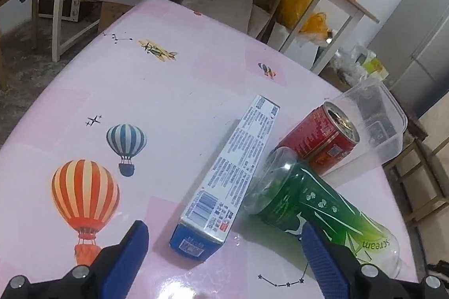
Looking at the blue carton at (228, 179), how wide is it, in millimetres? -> About 35 millimetres across.
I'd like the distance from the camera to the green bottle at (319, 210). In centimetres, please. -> The depth is 20.2 centimetres.
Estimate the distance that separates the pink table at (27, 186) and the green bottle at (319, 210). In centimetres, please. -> It comes to 25.6 centimetres.
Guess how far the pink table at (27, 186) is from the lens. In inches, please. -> I'd say 6.1 inches.
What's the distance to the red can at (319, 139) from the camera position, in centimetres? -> Estimated at 24.7 centimetres.
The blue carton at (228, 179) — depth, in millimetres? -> The blue carton at (228, 179) sits about 197 millimetres away.
